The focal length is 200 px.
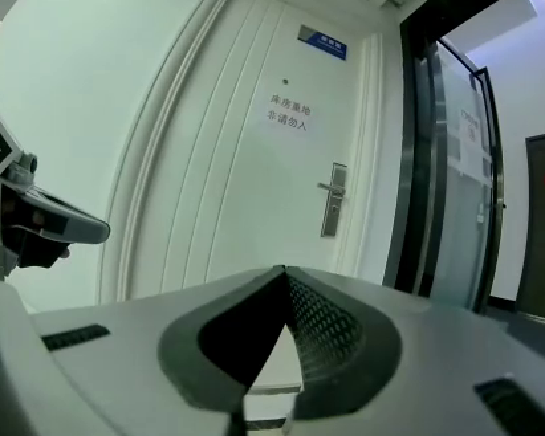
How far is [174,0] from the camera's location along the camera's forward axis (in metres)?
0.57

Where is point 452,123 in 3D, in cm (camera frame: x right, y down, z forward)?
(102.8, -48.3, 80.1)

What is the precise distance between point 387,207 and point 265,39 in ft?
3.46

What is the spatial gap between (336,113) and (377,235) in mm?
634

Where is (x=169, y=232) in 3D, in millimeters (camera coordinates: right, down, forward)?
(-394, 66, 739)

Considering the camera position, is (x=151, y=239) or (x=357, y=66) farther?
(x=357, y=66)

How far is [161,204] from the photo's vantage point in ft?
2.37

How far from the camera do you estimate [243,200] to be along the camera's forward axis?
794 millimetres

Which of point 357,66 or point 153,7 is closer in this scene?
point 153,7

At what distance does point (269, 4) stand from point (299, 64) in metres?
0.44

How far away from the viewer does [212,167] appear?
75.5 cm

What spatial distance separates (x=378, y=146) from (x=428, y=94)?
0.50 metres

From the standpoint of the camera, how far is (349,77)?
0.85m

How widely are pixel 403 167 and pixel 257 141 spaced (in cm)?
77.0

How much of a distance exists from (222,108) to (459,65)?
5.576 ft

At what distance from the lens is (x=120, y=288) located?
0.68 metres

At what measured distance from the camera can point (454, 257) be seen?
2.786ft

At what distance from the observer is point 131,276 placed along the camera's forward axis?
713 mm

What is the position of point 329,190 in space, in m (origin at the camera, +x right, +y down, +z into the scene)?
(0.256, -0.120, 0.872)

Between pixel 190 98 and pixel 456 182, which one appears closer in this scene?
pixel 190 98

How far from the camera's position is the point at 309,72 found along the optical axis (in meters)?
0.80
